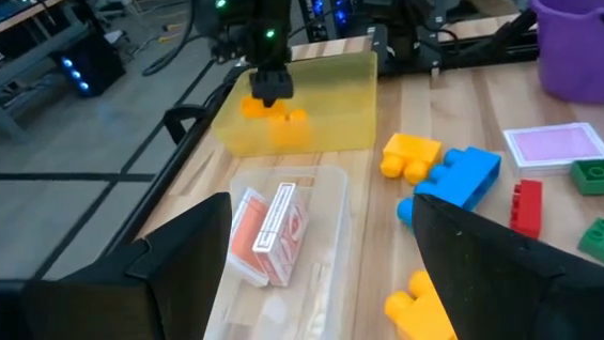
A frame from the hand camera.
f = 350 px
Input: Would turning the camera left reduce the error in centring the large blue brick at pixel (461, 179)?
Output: No.
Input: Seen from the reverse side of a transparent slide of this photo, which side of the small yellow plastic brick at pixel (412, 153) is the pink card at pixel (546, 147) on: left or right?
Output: Left.
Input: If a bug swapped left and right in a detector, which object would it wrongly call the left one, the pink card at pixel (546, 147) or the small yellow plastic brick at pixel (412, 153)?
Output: The pink card.
